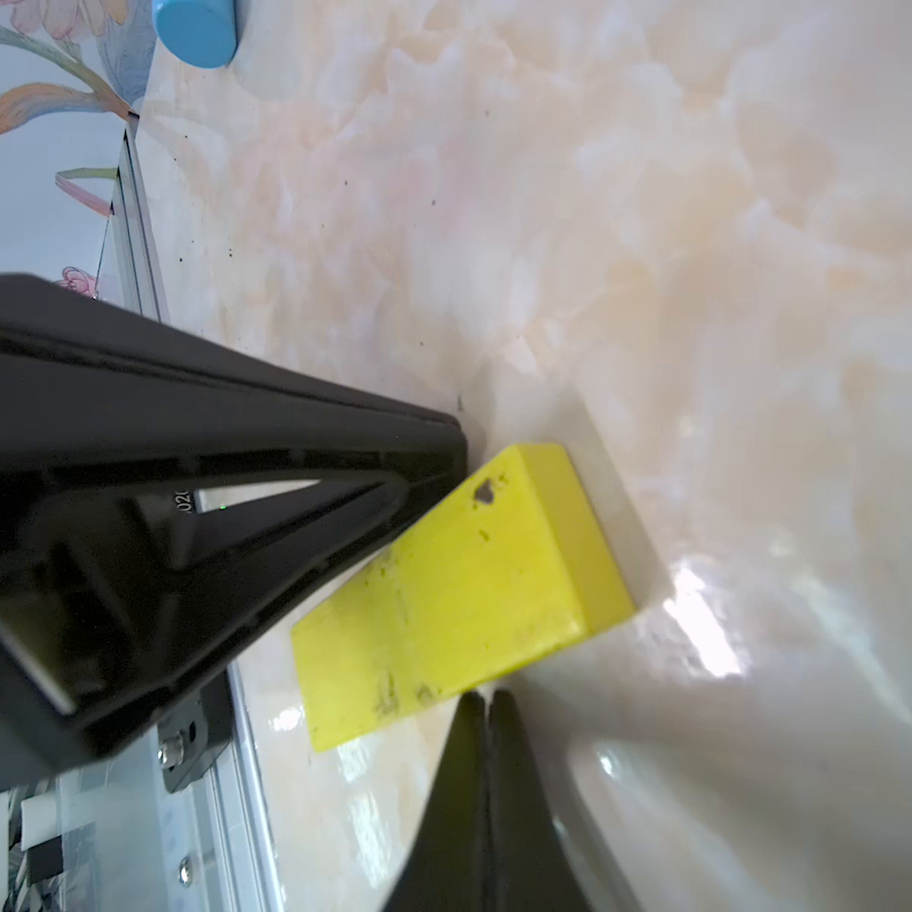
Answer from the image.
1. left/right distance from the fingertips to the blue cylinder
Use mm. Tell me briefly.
Roughly 118 mm to the left.
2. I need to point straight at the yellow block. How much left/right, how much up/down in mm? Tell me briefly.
0 mm to the left and 36 mm up, then it's aligned.
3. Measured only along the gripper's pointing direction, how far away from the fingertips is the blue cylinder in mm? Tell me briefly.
189 mm.
